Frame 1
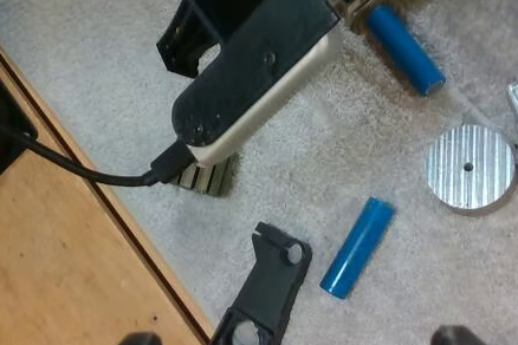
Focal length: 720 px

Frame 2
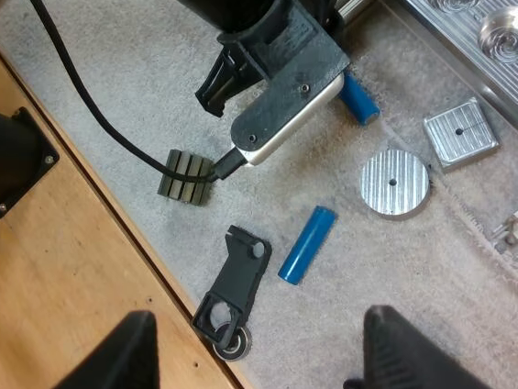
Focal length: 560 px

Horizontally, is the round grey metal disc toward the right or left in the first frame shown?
Right.
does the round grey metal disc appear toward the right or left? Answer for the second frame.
Right.
